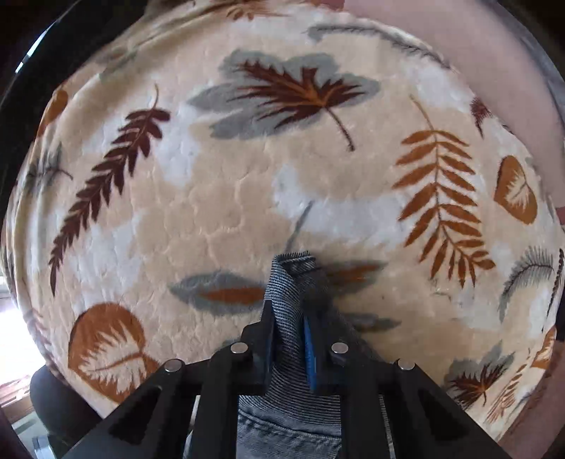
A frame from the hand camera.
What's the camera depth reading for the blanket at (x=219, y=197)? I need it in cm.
15.1 cm
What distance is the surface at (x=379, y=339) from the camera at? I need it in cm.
15.2 cm
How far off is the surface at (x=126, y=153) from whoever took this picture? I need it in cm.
14.8 cm
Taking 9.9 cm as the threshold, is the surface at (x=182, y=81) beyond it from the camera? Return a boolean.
True
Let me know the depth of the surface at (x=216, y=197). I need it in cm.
15.1 cm
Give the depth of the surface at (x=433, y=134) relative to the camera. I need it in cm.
16.1 cm
